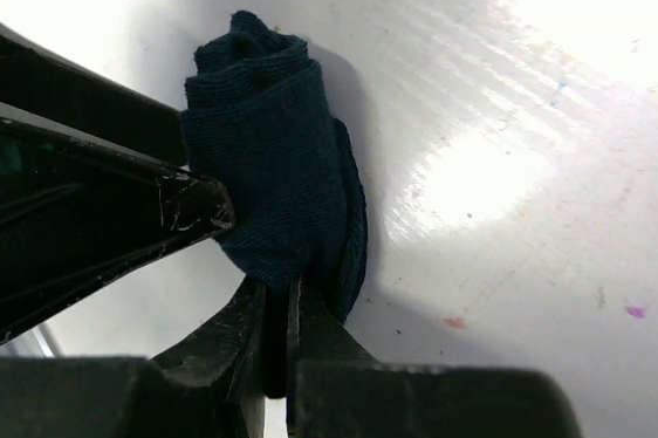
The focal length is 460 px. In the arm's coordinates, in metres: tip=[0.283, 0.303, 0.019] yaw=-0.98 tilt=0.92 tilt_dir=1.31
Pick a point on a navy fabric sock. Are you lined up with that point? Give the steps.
Navy fabric sock: at (262, 134)
Spot straight below the gripper: (305, 267)
Offset right in the image ≈ 0.012 m (measured parallel to the ground, though from here the point appears left of the landing spot)
Offset up in the image ≈ 0.046 m
Image right, in the arm's axes = (cos(yaw), sin(yaw)) = (cos(-0.98), sin(-0.98)) = (0.557, -0.830)
Image up, in the arm's axes = (-sin(yaw), cos(yaw)) = (0.830, 0.557)
Move = offset right * image right + offset up * image up = 0.012 * (0.557, -0.830) + 0.046 * (0.830, 0.557) = (0.045, 0.016) m
Goal = tip + move = (0.283, 0.303) + (0.045, 0.016) = (0.328, 0.319) m
Distance to move = sqrt(0.045^2 + 0.016^2) = 0.048 m
Lined up (within 0.02 m)? 0.048 >= 0.02, so no
